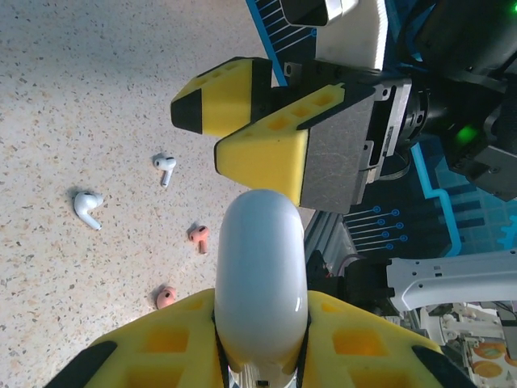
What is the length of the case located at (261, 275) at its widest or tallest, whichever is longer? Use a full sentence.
The physical length of the case located at (261, 275) comes to roughly 0.039 m.
